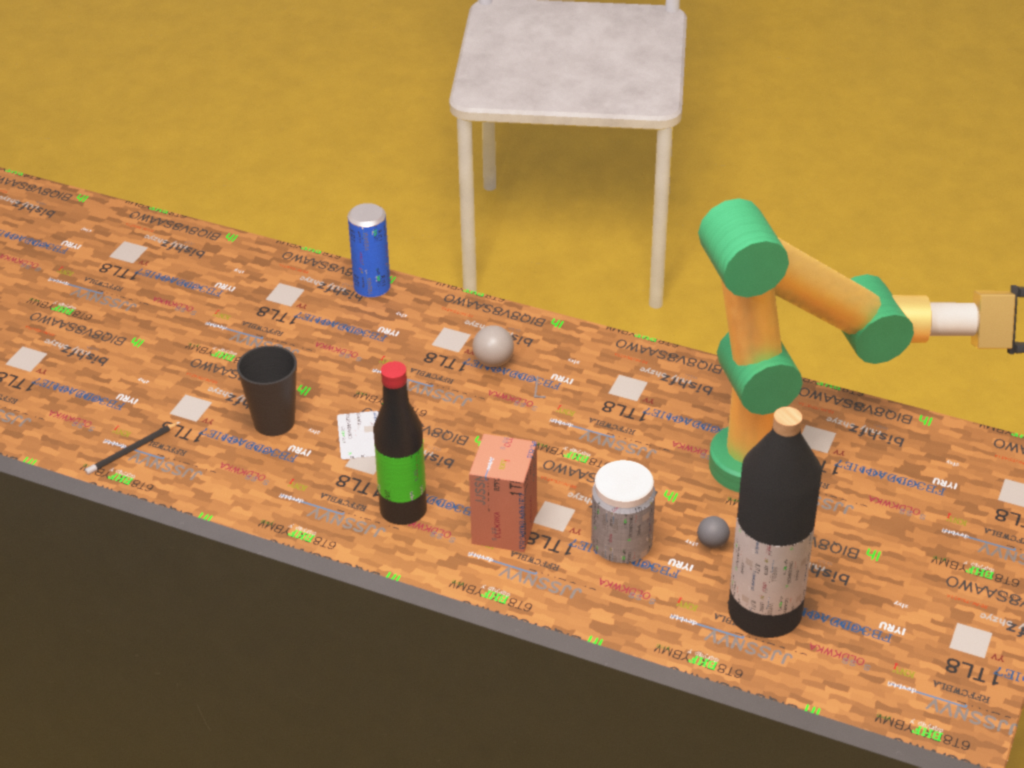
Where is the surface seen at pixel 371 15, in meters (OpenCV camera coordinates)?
(-0.352, -0.923, 4.638)

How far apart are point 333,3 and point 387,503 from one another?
2654mm

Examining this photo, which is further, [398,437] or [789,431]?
[398,437]

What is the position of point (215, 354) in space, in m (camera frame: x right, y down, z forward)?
(-0.410, -0.041, 2.560)

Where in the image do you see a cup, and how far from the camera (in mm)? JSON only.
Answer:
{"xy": [269, 388], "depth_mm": 2365}

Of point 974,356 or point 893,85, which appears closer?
point 974,356

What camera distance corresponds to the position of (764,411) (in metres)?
2.256

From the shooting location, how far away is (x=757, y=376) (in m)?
2.214

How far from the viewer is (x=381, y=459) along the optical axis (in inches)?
88.40

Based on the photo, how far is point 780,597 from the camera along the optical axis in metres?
2.119

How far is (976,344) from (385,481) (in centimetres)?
77.3

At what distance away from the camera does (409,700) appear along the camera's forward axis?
5.814 feet

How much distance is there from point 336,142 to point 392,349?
1.742m

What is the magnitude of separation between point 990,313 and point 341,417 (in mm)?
851

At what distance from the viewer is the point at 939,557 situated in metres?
2.258

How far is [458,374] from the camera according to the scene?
2.523 meters

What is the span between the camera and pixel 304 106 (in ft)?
14.203

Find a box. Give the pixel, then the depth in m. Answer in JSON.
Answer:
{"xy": [503, 492], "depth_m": 2.211}

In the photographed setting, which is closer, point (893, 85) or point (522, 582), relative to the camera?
point (522, 582)
